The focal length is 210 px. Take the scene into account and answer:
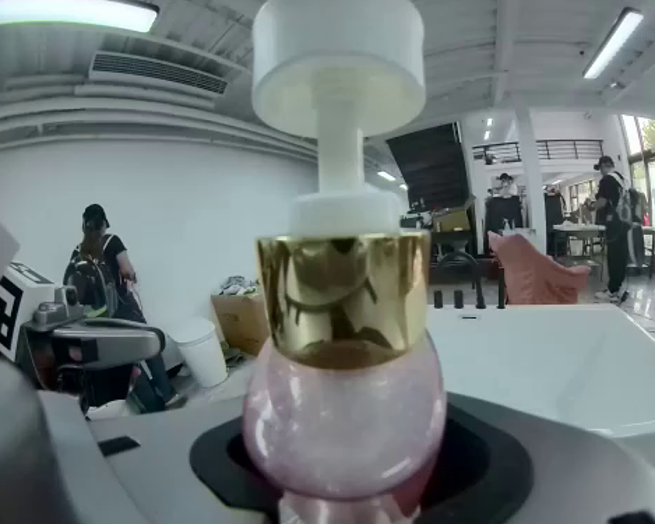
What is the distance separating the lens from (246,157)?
2934 mm

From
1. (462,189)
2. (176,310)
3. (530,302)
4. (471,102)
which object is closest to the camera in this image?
(530,302)

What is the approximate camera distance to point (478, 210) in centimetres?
288.6

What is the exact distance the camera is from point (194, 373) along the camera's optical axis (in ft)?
5.187

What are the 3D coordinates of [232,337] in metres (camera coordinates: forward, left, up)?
(2.277, 1.108, -0.834)

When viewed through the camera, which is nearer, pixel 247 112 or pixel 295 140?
pixel 247 112

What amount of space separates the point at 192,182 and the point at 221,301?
143.1 cm

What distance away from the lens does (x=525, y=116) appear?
1.928 meters

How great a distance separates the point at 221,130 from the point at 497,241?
309.5cm

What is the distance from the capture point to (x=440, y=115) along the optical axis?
267.2cm

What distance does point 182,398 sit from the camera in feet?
4.864

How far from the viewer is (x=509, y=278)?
1267 millimetres

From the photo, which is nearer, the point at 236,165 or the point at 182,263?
the point at 182,263

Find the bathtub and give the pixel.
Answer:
(574, 364)

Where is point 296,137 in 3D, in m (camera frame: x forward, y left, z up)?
(3.036, 0.507, 1.881)

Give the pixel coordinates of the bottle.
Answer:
(345, 405)

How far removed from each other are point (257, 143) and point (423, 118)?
2575 millimetres

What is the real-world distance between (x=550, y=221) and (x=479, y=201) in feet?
3.953

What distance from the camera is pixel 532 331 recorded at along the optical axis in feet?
2.005
